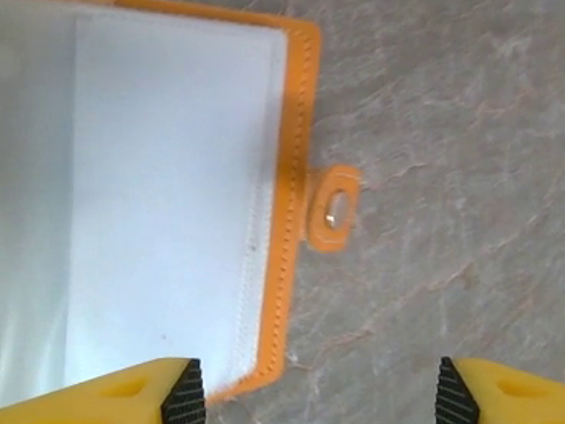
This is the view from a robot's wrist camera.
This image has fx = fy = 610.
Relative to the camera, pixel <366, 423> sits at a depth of 24 centimeters.
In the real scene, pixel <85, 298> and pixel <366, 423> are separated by 14 centimeters, point to point.
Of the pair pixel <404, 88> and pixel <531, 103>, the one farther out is pixel <531, 103>.
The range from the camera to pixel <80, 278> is 13 centimeters.
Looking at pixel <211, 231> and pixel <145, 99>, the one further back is pixel <211, 231>.
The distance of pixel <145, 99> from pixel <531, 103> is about 20 centimeters.
